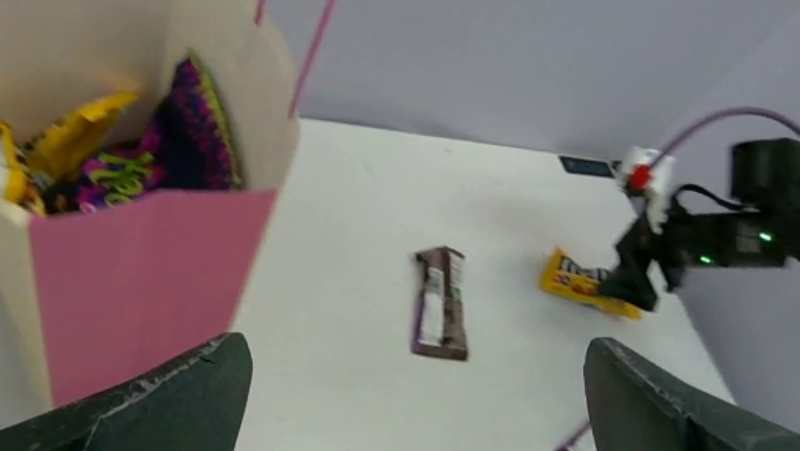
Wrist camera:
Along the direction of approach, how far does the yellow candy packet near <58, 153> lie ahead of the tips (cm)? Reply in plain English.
The forward distance from the fingertips along the gripper's pointing direction to the yellow candy packet near <58, 153> is 25.9cm.

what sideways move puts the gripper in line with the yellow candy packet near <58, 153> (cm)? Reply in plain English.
Taken left-right from the claw, the yellow candy packet near <58, 153> is located 26.4cm to the left.

